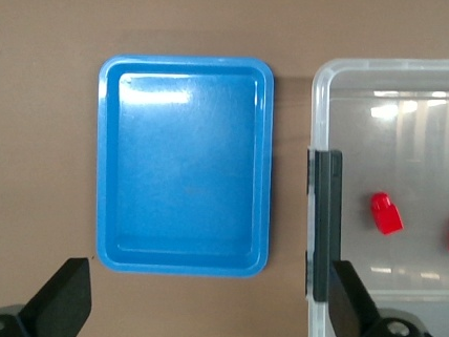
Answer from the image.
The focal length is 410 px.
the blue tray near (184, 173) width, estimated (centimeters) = 26
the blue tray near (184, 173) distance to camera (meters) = 0.65
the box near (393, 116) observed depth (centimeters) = 63
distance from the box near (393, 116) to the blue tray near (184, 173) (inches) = 13
